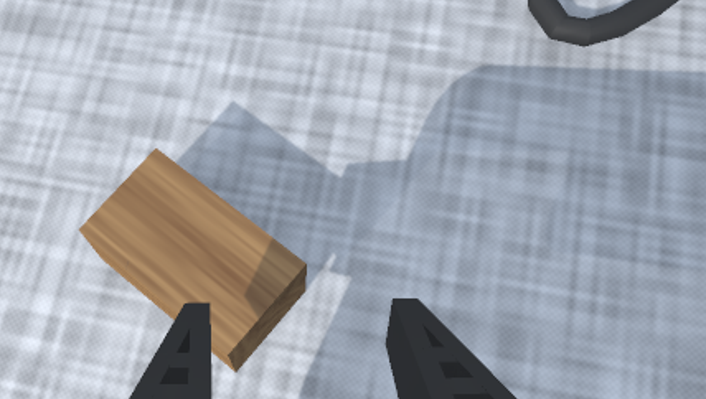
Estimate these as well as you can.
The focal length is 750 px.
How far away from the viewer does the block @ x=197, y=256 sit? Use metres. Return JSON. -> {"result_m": 0.151}
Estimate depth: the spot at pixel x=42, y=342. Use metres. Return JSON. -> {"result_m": 0.161}
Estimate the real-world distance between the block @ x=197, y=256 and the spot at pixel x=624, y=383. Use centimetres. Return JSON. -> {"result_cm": 9.4}
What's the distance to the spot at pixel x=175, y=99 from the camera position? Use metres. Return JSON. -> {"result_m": 0.188}
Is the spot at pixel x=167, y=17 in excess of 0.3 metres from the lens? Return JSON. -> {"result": false}
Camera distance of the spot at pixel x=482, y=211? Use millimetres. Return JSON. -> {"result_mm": 181}
